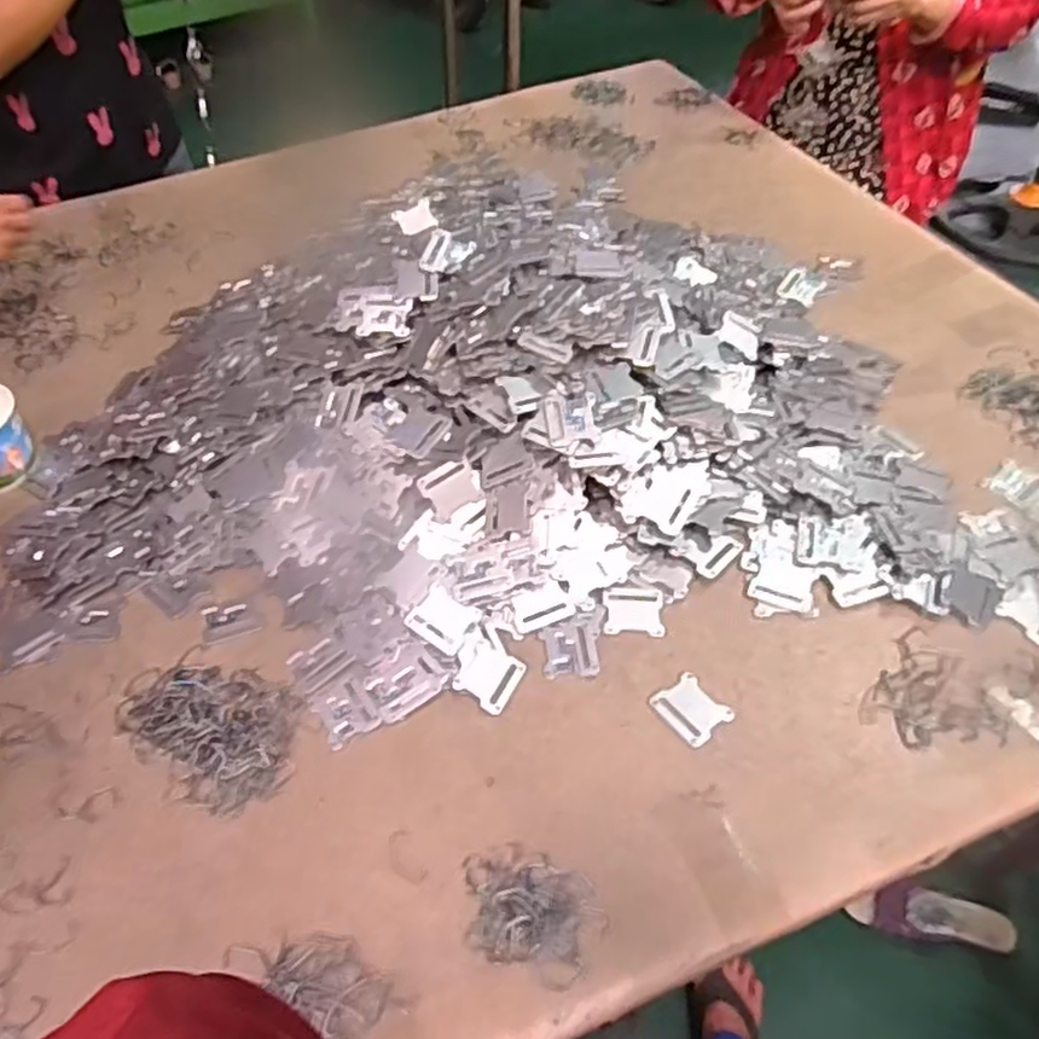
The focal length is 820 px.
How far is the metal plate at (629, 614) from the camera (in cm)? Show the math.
Endpoints: (602, 603), (664, 603)
True span ≈ 5.2 cm
Span in pixels = 664 − 602 = 62 px
Depth = focal length × true span ÷ span in pixels = 820 × 5.2 ÷ 62 = 68.8 cm
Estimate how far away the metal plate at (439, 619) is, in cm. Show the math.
Endpoints: (417, 604), (471, 639)
True span ≈ 5.2 cm
Span in pixels = √((471 − 417)² + (639 − 604)²) = 64 px
Depth = focal length × true span ÷ span in pixels = 820 × 5.2 ÷ 64 = 66.6 cm
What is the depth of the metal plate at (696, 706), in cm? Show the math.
Endpoints: (657, 691), (708, 741)
True span ≈ 5.4 cm
Span in pixels = √((708 − 657)² + (741 − 691)²) = 71 px
Depth = focal length × true span ÷ span in pixels = 820 × 5.4 ÷ 71 = 62.4 cm
